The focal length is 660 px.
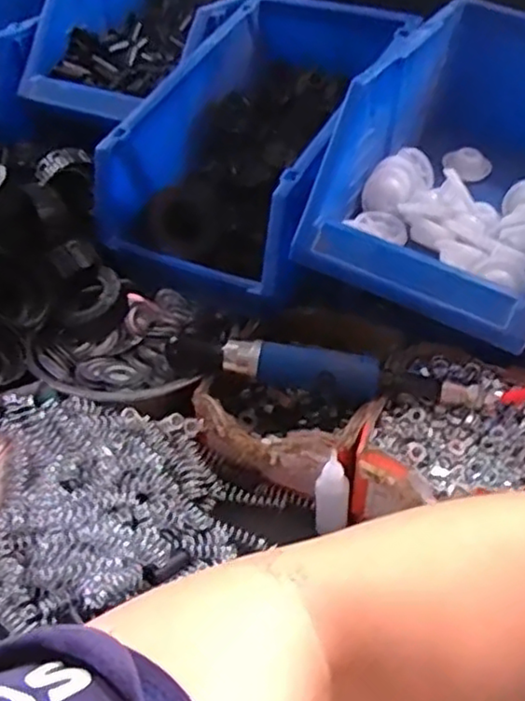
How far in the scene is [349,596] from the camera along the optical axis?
0.232 metres

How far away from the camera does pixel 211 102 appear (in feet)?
2.341

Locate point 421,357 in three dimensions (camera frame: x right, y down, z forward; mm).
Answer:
(142, 6, 575)

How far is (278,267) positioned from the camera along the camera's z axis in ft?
1.839

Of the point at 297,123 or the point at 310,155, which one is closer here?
the point at 310,155

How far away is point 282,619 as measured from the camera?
23.1 cm

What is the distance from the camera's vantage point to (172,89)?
0.670 m

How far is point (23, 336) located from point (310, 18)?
498mm

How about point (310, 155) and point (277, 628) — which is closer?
point (277, 628)

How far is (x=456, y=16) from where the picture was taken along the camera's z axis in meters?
0.634

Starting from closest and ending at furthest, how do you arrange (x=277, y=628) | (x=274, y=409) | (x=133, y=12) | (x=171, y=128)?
1. (x=277, y=628)
2. (x=274, y=409)
3. (x=171, y=128)
4. (x=133, y=12)

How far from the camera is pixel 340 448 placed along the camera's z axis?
0.484m

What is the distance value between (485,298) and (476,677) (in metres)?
0.305

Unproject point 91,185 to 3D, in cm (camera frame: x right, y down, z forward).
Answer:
(-15.7, -15.4, 65.0)

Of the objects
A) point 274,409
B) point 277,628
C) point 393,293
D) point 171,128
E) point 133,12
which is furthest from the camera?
point 133,12

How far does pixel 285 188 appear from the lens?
550 mm

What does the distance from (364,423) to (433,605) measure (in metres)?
0.281

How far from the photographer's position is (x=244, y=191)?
666mm

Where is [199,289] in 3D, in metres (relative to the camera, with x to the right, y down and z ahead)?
(-0.054, -0.054, 0.608)

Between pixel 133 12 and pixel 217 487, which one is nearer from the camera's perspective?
pixel 217 487

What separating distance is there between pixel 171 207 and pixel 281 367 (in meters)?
0.212

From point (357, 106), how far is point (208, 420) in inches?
10.71

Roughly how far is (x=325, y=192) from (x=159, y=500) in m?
0.271
